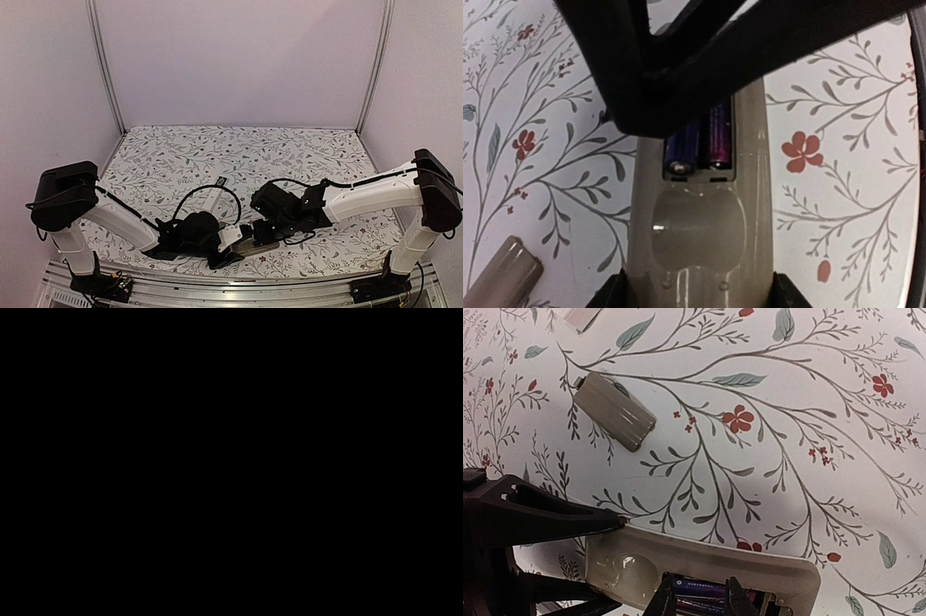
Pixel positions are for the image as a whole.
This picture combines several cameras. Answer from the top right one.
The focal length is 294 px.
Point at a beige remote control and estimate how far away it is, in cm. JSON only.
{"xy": [699, 240], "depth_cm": 8.5}
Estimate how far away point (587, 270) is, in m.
0.104
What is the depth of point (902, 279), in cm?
9.0
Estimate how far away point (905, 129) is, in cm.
11.6
